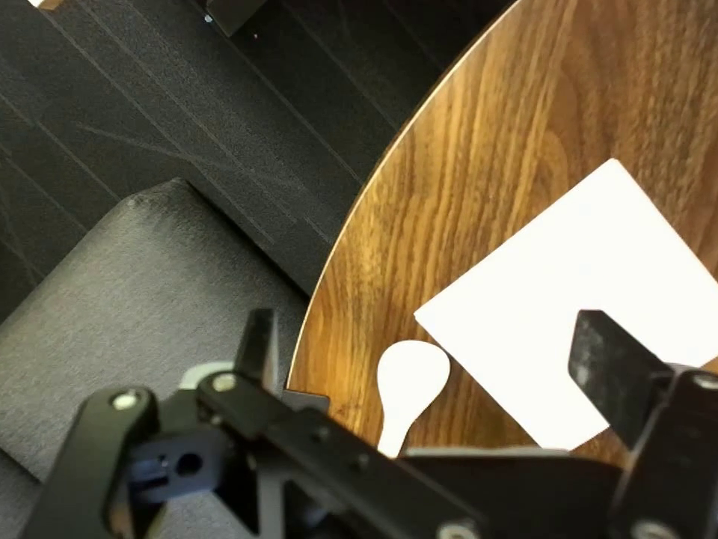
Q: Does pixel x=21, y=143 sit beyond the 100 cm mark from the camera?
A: yes
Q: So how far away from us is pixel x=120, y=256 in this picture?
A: roughly 101.5 cm
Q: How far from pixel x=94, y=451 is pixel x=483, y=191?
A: roughly 22.4 cm
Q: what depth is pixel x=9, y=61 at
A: roughly 129.2 cm
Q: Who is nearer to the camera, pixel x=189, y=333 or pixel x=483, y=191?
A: pixel x=483, y=191
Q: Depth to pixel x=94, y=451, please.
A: roughly 9.0 cm
